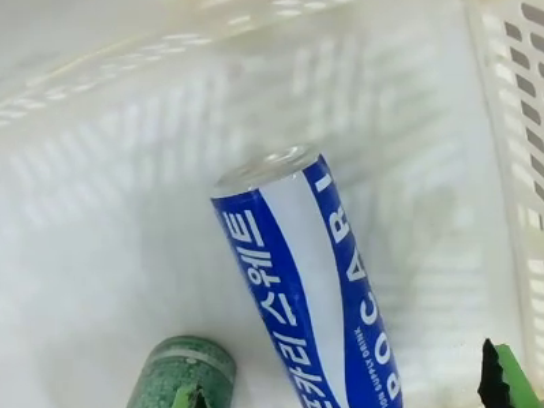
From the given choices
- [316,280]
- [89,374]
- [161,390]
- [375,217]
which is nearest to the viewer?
[316,280]

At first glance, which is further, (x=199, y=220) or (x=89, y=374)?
(x=89, y=374)

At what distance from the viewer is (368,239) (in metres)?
0.240

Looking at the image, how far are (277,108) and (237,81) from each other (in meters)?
0.022

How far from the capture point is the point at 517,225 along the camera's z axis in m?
0.229

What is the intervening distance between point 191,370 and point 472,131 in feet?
0.588

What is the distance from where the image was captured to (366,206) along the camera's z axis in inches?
9.31

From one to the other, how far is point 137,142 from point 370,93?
11.3 centimetres

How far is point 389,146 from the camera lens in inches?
8.99

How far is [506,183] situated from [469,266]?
0.048 m

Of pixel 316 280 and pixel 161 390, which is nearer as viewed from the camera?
pixel 316 280

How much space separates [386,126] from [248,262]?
9.1cm

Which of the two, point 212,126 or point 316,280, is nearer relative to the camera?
point 316,280

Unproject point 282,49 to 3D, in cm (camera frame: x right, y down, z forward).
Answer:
(0.4, -7.0, 21.9)

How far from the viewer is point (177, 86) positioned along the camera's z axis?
0.226 metres

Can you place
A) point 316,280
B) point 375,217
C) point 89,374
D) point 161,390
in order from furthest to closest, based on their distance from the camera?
point 89,374
point 375,217
point 161,390
point 316,280

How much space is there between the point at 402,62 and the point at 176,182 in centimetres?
12.1

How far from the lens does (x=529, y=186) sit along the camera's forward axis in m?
0.207

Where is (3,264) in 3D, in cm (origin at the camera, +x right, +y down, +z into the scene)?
(-15.3, 3.2, 25.2)

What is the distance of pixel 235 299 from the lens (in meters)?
0.251

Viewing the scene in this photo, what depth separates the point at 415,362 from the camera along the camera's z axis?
0.840 feet

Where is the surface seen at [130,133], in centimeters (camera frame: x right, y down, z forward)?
(-6.9, -3.5, 23.2)

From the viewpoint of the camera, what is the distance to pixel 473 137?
225mm
